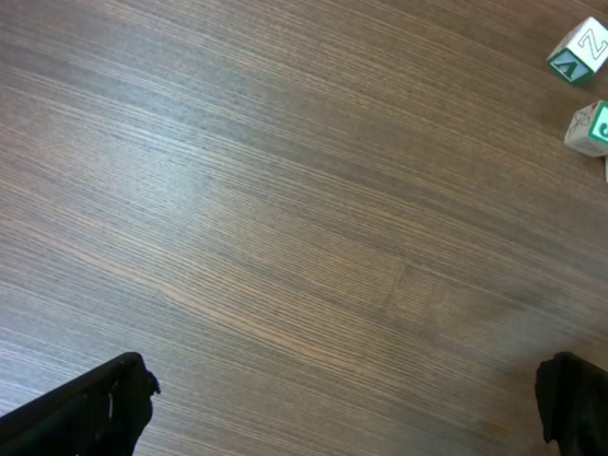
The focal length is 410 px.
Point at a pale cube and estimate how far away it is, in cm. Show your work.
Location: (582, 52)
Endpoints: (566, 36), (599, 68)
Size in the image = sqrt((599 - 566)^2 + (68 - 36)^2) = 46 px
Real size: about 3.4 cm
Depth = focal length * real size / size in the image = 410 * 3.4 / 46 = 30.3 cm
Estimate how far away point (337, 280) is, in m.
0.32
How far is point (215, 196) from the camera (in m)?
0.31
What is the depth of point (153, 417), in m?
0.31
